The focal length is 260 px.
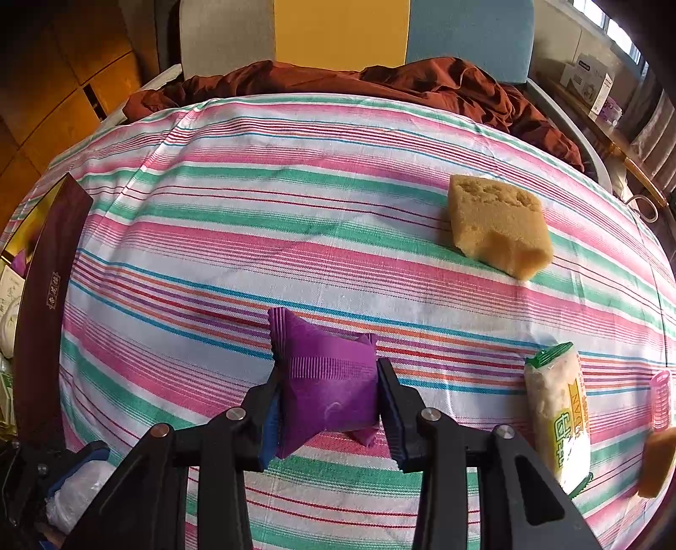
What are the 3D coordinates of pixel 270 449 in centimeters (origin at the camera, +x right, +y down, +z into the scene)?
(-2.0, 5.0, 7.2)

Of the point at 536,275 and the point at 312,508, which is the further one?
the point at 536,275

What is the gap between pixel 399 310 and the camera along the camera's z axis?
0.448 feet

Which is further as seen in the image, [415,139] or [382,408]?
[415,139]

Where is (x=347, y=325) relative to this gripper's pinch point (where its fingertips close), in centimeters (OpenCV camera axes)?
(0.7, -2.1, 0.4)

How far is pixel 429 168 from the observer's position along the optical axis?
181 millimetres

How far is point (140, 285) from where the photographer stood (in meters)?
0.142

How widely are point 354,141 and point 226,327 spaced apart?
0.177 metres

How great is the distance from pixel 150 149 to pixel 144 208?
0.379ft

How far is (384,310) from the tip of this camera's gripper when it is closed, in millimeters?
40

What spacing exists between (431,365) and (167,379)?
145 mm

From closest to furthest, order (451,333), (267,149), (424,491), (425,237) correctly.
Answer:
(424,491) → (451,333) → (425,237) → (267,149)

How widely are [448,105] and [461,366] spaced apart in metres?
0.355

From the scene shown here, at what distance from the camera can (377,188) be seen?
170mm

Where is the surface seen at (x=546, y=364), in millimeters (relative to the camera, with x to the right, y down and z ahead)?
(120, 39, 105)

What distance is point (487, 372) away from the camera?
0.122m

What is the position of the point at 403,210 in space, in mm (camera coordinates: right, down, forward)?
(48, -57, 163)

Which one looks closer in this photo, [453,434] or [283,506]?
[453,434]

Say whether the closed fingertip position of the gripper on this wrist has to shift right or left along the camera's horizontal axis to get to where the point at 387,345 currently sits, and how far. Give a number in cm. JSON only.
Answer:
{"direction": "right", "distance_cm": 2.7}

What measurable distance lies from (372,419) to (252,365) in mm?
67

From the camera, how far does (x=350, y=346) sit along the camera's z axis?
0.315 ft

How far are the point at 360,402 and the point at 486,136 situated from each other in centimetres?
28.9

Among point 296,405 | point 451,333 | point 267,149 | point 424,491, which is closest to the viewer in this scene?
point 424,491

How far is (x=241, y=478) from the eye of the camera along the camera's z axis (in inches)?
2.11

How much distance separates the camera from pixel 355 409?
89 millimetres

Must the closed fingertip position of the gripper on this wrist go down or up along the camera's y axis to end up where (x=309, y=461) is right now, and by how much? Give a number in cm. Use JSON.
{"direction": "down", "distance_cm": 4.3}

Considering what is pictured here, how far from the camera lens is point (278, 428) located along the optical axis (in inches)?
3.36
